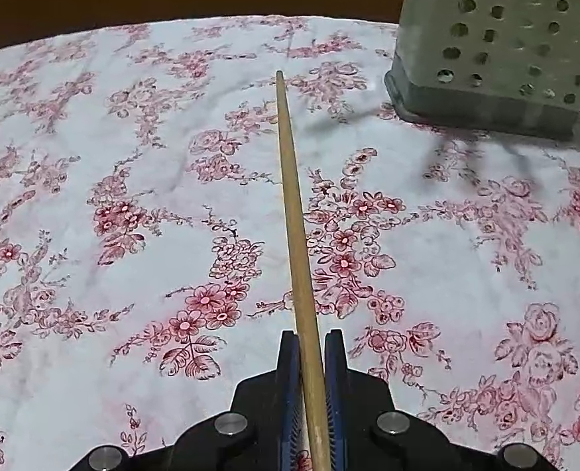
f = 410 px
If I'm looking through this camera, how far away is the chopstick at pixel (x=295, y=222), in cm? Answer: 16 cm.
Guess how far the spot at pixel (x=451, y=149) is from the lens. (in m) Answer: 0.20 m.
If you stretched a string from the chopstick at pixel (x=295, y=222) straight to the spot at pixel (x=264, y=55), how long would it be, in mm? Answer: 158 mm.
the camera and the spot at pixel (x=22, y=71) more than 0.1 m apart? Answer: Yes.
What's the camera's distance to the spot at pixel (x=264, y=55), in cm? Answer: 26 cm.
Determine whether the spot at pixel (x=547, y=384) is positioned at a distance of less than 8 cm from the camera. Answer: No.
